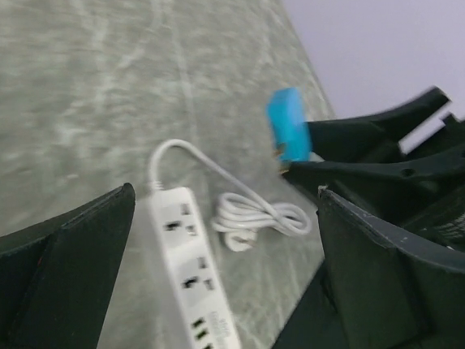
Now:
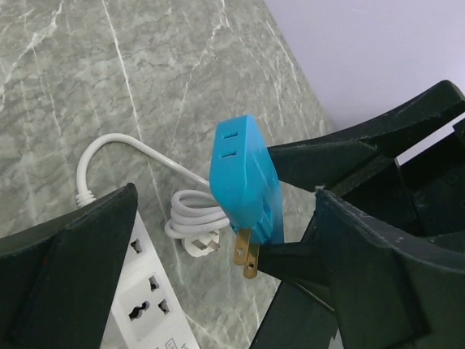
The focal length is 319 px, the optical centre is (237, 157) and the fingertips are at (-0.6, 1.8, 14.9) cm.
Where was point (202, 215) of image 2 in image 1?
[243, 214]
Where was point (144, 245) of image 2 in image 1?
[198, 230]
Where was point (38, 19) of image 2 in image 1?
[128, 45]
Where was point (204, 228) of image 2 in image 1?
[244, 225]
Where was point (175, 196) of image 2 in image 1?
[222, 196]
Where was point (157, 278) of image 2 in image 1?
[207, 259]
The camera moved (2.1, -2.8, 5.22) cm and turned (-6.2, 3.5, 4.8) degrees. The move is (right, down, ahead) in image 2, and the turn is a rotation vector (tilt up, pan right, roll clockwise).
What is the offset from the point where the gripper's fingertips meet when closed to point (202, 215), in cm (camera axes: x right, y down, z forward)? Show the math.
In image 1: (243, 214)
Lens distortion: small
With the camera's turn undone = (243, 214) rotated by (6.2, -3.5, -4.8) degrees = (227, 179)
Parallax in y = 179 - 215 = -36 px
Pixels from centre = 179 - 157 = 22 px
Depth = (focal length * move down - pixels from centre * move ahead) / parallax = (319 * (-2.8) - 22 * 5.22) / (-36) = (-893.2 - 114.84) / (-36) = -1008.04 / (-36) = 28.0 cm
Right of the camera = (x - centre x) * depth / focal length = (202 - 237) * 28.0 / 319 = -3.1 cm
Down from the camera = (y - centre y) * depth / focal length = (215 - 157) * 28.0 / 319 = 5.1 cm
From the fingertips = (right, down, depth) - fingertips = (-3.1, 5.1, 28.0) - (-0.6, 1.8, 14.9) = (-2.5, 3.3, 13.1) cm
Between the fingers? no
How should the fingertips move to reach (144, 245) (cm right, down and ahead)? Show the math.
In image 1: (198, 230)
Lens distortion: small
With the camera's turn undone = (198, 230) rotated by (6.2, -3.5, -4.8) degrees = (184, 199)
Parallax in y = 199 - 245 = -46 px
Pixels from centre = 199 - 157 = 42 px
Depth = (focal length * move down - pixels from centre * move ahead) / parallax = (319 * (-2.8) - 42 * 5.22) / (-46) = (-893.2 - 219.24) / (-46) = -1112.44 / (-46) = 24.2 cm
Right of the camera = (x - centre x) * depth / focal length = (144 - 237) * 24.2 / 319 = -7.1 cm
Down from the camera = (y - centre y) * depth / focal length = (245 - 157) * 24.2 / 319 = 6.7 cm
From the fingertips = (right, down, depth) - fingertips = (-7.1, 6.7, 24.2) - (-0.6, 1.8, 14.9) = (-6.5, 4.9, 9.3) cm
Between the fingers? no
